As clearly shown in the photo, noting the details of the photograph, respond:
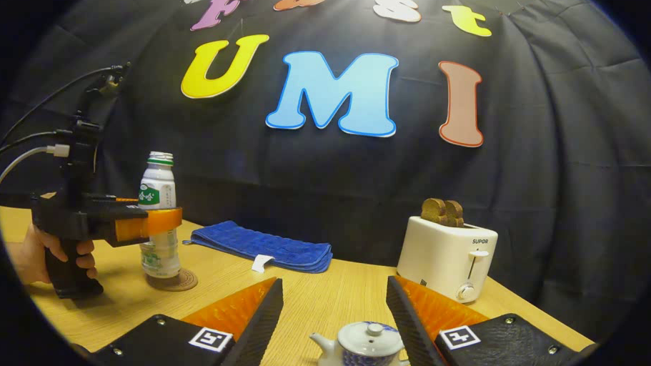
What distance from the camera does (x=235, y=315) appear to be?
87 mm

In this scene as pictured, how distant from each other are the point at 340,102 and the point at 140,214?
55.1cm

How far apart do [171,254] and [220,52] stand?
2.542 ft

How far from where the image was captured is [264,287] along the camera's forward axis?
0.406 feet

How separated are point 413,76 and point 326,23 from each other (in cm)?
40.8

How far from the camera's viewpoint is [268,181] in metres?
0.61

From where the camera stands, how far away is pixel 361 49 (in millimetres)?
605

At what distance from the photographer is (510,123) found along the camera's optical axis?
1.680ft

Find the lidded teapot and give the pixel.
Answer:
(363, 363)

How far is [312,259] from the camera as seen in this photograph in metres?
0.48

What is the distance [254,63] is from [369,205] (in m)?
0.63

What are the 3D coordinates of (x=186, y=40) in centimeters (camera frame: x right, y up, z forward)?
(-58.7, 67.7, 62.8)

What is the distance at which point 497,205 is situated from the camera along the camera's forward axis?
0.51 meters

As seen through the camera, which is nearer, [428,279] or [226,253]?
[428,279]

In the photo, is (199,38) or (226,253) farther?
(199,38)

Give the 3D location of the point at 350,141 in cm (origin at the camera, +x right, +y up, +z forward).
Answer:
(6.5, 12.1, 57.9)

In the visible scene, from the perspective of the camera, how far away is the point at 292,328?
0.782 ft

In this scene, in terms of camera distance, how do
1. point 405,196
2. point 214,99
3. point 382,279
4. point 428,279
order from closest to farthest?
1. point 428,279
2. point 382,279
3. point 405,196
4. point 214,99
